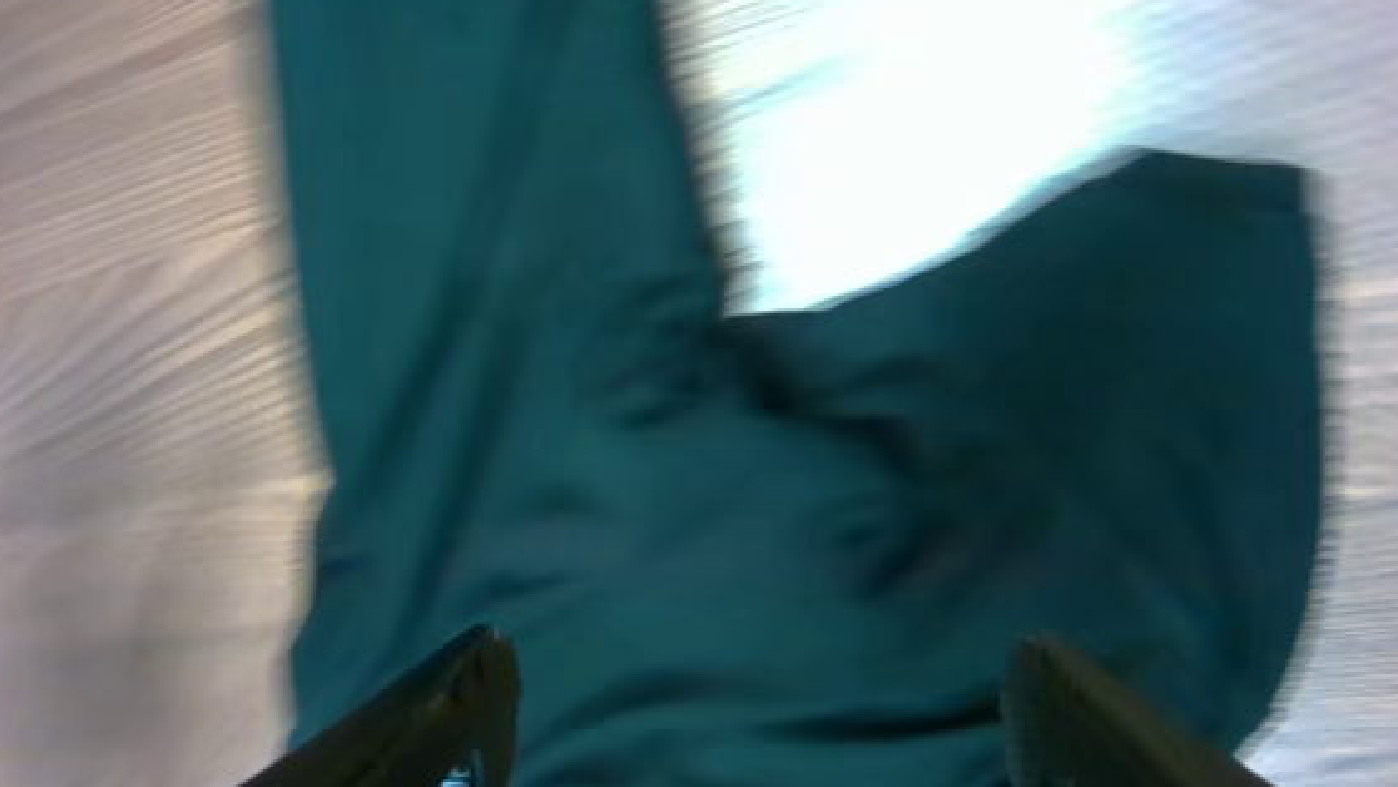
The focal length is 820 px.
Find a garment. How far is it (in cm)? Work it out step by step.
Location: (760, 512)
Endpoints: (314, 378), (1316, 378)
Size in pixels = 1316 − 314 = 1002 px
Actual size ≈ 40.1 cm
Depth = focal length × actual size ÷ size in pixels = 820 × 40.1 ÷ 1002 = 32.8 cm
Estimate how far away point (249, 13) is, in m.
0.347
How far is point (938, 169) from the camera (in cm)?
28.2
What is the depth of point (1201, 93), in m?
0.256
